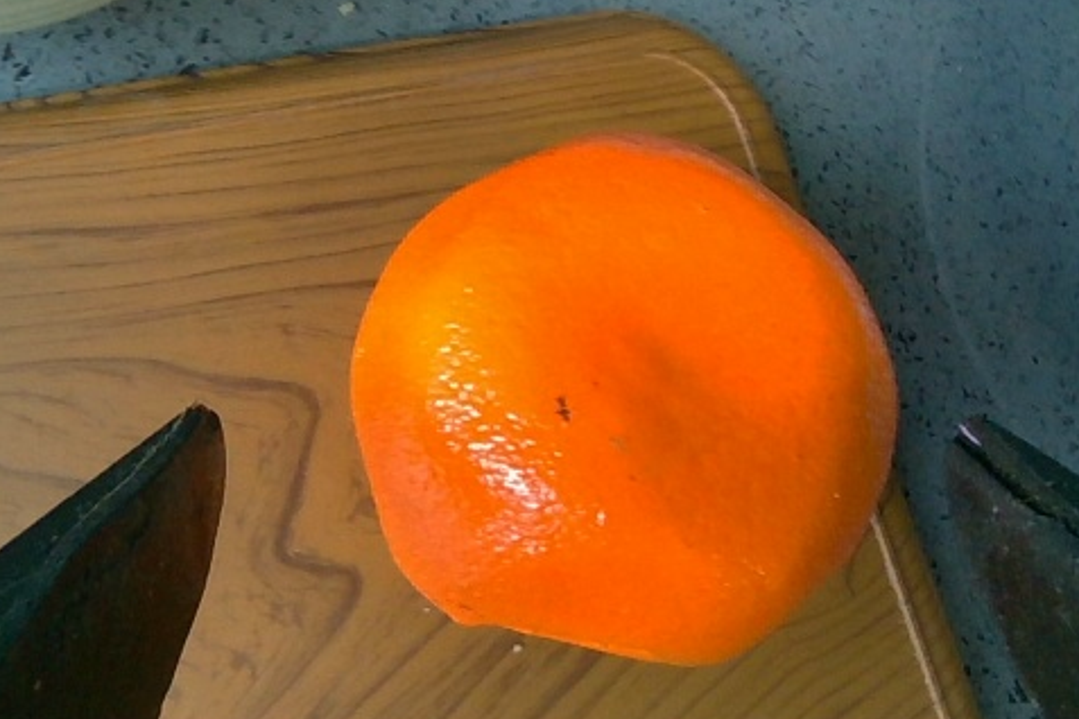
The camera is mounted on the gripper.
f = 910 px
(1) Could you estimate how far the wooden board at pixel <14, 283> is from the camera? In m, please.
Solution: ~0.148 meters.
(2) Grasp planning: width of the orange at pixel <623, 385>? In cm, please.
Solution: ~7.1 centimeters.
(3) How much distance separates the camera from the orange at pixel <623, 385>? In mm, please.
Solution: ~104 millimeters.
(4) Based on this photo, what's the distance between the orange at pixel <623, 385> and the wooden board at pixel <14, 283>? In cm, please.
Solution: ~10.4 centimeters.
